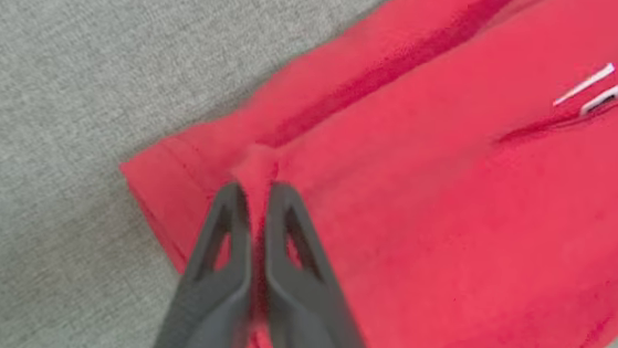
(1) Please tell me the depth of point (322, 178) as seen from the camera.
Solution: approximately 16.4 centimetres
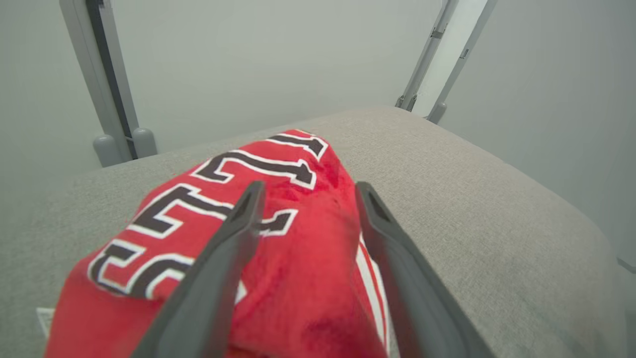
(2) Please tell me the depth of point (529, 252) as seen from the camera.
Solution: approximately 27.3 centimetres
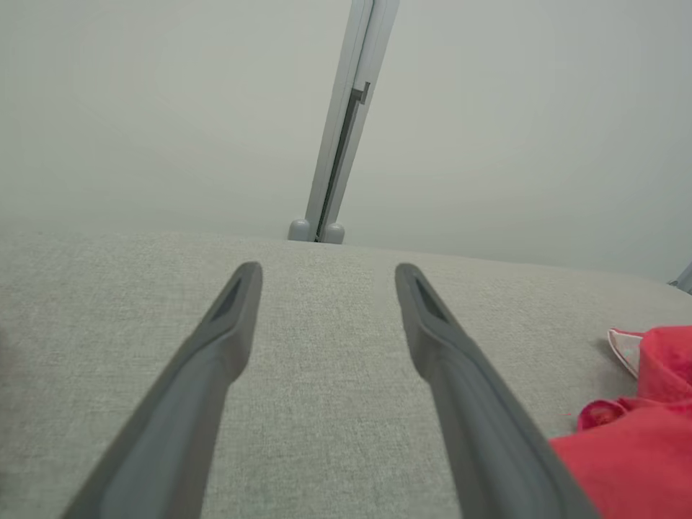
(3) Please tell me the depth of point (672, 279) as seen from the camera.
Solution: approximately 102.9 centimetres
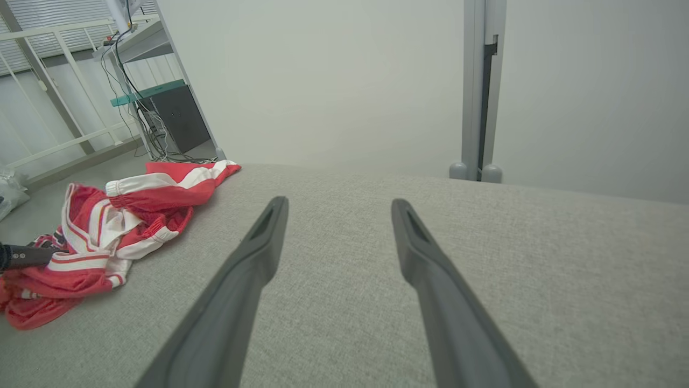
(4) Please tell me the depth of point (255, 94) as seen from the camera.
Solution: approximately 88.0 centimetres
